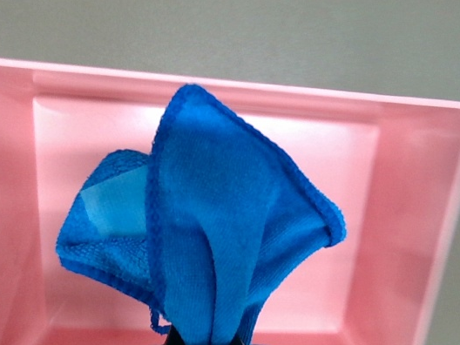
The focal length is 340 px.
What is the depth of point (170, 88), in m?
0.227
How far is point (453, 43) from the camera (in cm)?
28.9
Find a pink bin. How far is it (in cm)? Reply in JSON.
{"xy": [31, 126], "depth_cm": 27.6}
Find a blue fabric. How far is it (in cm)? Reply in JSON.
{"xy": [235, 216], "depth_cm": 13.1}
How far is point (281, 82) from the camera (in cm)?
28.6
